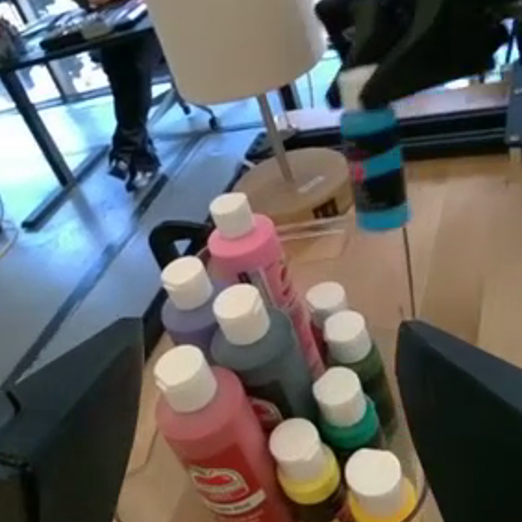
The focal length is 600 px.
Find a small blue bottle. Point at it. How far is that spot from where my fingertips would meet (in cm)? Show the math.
Where the fingertips would meet: at (268, 345), depth: about 11.0 cm
Small blue bottle: at (369, 134), depth: about 35.2 cm
Forward = object depth - fingertip depth = 35.2 - 11.0 = 24.2 cm
Right of the fingertips: about 8.2 cm
Down from the fingertips: about -8.2 cm
Distance = sqrt(forward^2 + right^2 + down^2) = sqrt(24.2^2 + 8.2^2 + (-8.2)^2) = 26.8 cm
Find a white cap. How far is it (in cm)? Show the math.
Pixel: (184, 376)
Edge pixels: (170, 350), (199, 408)
Span in pixels = sqrt((199 - 170)^2 + (408 - 350)^2) = 65 px
Physical span: about 3.3 cm
Depth = focal length * physical span / span in pixels = 600 * 3.3 / 65 = 30.5 cm
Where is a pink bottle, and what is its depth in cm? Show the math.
Pixel: (210, 426)
Edge pixels: (184, 465), (259, 429)
Span in pixels = sqrt((259 - 184)^2 + (465 - 429)^2) = 83 px
Physical span: about 4.4 cm
Depth = focal length * physical span / span in pixels = 600 * 4.4 / 83 = 31.8 cm
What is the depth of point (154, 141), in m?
3.227
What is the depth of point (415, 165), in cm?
67.8
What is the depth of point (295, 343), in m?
0.341
